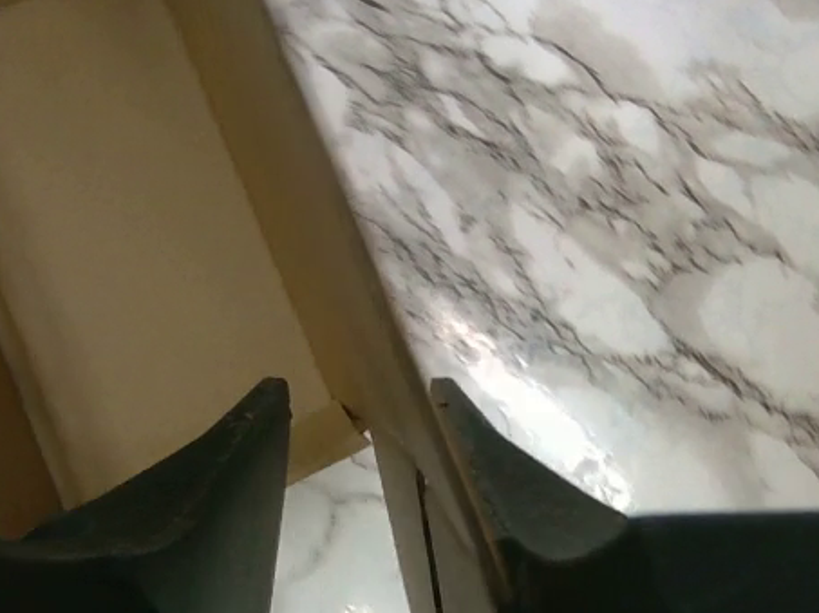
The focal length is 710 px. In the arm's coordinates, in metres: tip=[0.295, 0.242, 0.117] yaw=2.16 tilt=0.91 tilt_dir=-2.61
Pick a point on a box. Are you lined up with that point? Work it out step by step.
Box: at (114, 223)
Going straight down, the gripper lands at: (349, 372)
Gap right in the image ≈ -0.078 m
Gap up in the image ≈ 0.050 m
Image right, in the arm's axes = (cos(yaw), sin(yaw)) = (cos(2.16), sin(2.16)) = (-0.556, 0.831)
Image up, in the arm's axes = (-sin(yaw), cos(yaw)) = (-0.831, -0.556)
Move = gap right * image right + gap up * image up = -0.078 * (-0.556, 0.831) + 0.050 * (-0.831, -0.556) = (0.002, -0.093) m
Target = tip + move = (0.295, 0.242) + (0.002, -0.093) = (0.297, 0.149) m
Length of the move = sqrt(0.002^2 + (-0.093)^2) = 0.093 m
Lined up (within 0.02 m)? 0.093 >= 0.02, so no
